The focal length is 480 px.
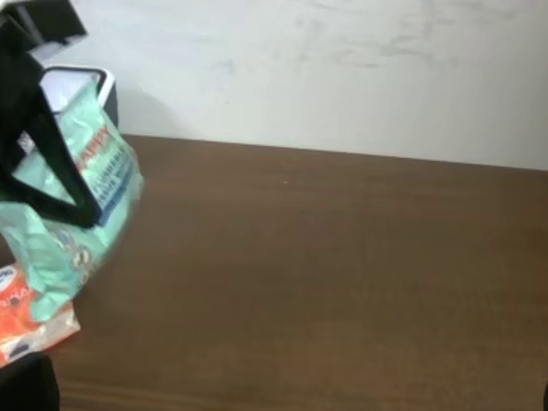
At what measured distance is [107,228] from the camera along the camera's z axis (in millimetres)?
290

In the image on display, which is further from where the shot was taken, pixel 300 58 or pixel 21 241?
pixel 300 58

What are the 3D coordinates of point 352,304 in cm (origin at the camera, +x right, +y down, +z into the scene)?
(6.0, 7.6, 37.0)

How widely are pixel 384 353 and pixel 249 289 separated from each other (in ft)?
0.372

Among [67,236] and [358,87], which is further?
[358,87]

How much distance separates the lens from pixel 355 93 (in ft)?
1.929

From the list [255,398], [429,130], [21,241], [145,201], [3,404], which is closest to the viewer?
[3,404]

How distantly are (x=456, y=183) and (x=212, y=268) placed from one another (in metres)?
0.322

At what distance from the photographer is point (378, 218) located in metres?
0.483

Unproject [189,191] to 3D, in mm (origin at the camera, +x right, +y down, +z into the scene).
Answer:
(-87, -15, 512)

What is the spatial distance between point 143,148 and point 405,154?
1.089ft

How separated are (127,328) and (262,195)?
218 millimetres

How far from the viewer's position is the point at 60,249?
0.263 metres

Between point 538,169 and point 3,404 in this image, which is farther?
point 538,169

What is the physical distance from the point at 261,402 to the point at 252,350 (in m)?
0.042

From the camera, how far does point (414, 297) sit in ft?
1.248

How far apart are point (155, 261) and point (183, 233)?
48mm

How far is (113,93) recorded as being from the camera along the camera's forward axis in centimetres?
56.1

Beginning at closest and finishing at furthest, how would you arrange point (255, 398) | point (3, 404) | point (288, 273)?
point (3, 404), point (255, 398), point (288, 273)

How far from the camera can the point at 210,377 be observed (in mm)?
303

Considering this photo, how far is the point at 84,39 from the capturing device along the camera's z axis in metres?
0.583

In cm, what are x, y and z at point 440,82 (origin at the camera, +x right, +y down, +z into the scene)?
(20.1, -14.8, 57.3)

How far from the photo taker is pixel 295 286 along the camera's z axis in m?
0.385
